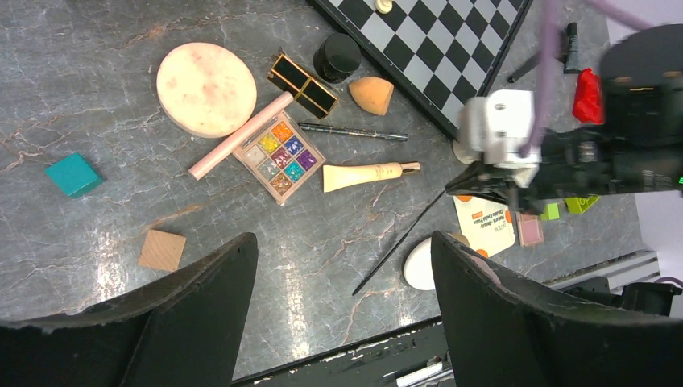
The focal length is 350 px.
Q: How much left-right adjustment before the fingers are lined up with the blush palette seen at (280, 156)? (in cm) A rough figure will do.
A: 6 centimeters left.
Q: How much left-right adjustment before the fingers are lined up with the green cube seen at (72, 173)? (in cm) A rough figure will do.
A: 21 centimeters left.
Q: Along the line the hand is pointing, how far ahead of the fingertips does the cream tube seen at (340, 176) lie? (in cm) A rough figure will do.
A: About 18 centimeters.
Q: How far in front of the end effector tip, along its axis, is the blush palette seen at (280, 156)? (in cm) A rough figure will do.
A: About 18 centimeters.
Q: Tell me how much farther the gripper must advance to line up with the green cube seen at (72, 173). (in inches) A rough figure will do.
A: About 4 inches.
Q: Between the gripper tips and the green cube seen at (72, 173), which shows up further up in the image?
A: The green cube seen at (72, 173).
